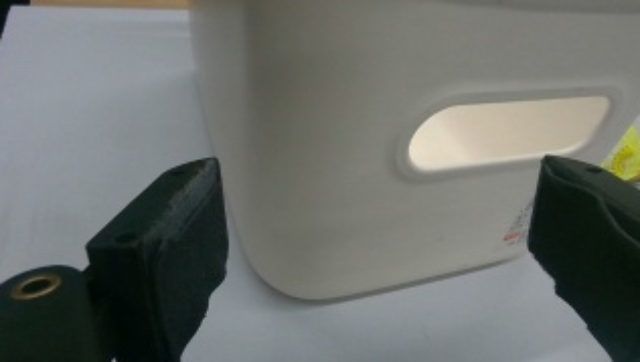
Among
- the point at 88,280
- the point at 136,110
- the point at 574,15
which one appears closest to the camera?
the point at 88,280

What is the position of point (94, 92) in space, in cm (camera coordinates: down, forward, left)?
(-6.0, 31.0, 15.2)

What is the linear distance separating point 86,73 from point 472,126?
275mm

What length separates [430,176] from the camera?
0.148 m

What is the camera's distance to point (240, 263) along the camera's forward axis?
214 millimetres

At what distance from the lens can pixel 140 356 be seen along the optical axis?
2.92 inches

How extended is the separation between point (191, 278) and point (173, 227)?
0.036 ft

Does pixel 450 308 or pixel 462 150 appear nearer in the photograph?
pixel 450 308

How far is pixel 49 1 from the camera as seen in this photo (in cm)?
45.3

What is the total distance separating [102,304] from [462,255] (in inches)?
6.57

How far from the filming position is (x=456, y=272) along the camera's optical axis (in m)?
0.226

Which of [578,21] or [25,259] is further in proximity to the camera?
[25,259]

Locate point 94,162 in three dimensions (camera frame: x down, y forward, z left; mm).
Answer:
(-10, 256, 127)

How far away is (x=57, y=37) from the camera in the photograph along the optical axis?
360mm

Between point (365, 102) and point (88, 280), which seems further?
point (365, 102)

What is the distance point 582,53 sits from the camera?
0.419 ft

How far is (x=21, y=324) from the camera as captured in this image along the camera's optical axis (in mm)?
62

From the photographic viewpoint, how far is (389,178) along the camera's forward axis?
14.4 cm

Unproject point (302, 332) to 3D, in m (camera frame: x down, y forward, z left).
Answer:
(0.066, 0.189, 0.007)

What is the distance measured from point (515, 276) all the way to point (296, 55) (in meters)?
0.179

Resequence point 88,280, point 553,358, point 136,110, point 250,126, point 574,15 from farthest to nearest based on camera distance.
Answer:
point 136,110 → point 553,358 → point 250,126 → point 574,15 → point 88,280

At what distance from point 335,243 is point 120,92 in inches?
8.76
